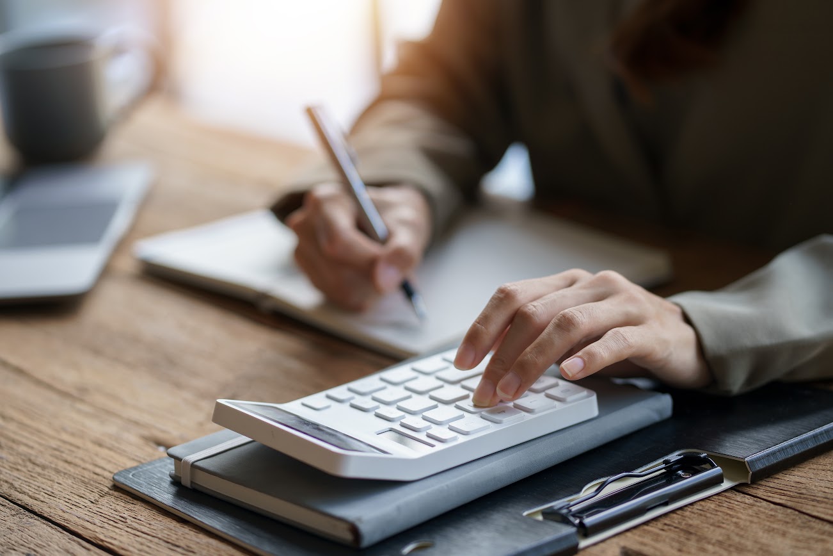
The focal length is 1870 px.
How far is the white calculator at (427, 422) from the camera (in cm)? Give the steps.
Endpoints: (213, 419), (596, 395)
Physical span ≈ 20.1 cm
Span in the image = sqrt((596 - 213)^2 + (419 - 395)^2) = 384 px
Distance = focal length * physical span / span in the image = 1870 * 20.1 / 384 = 97.9 cm
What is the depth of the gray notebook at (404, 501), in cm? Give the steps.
Endpoints: (195, 489), (673, 403)
Physical span ≈ 23.6 cm
Span in the image = sqrt((673 - 195)^2 + (489 - 403)^2) = 486 px
Distance = focal length * physical span / span in the image = 1870 * 23.6 / 486 = 90.8 cm
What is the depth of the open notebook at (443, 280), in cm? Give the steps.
Endpoints: (144, 266), (663, 253)
Physical span ≈ 38.6 cm
Span in the image = sqrt((663 - 144)^2 + (266 - 253)^2) = 519 px
Distance = focal length * physical span / span in the image = 1870 * 38.6 / 519 = 139.1 cm
